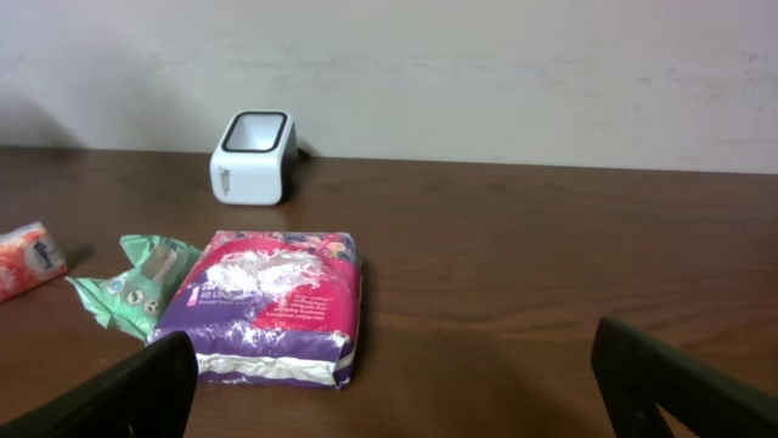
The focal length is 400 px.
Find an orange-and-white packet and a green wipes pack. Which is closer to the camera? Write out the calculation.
Orange-and-white packet: pixel (33, 263), depth ≈ 35.0 cm
Green wipes pack: pixel (128, 298), depth ≈ 29.1 cm
Comparison: 29.1 < 35.0
Answer: green wipes pack
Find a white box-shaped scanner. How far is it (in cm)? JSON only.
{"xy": [255, 153], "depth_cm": 47.0}
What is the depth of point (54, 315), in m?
0.334
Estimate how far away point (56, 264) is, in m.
0.370
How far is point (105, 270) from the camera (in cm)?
38.5
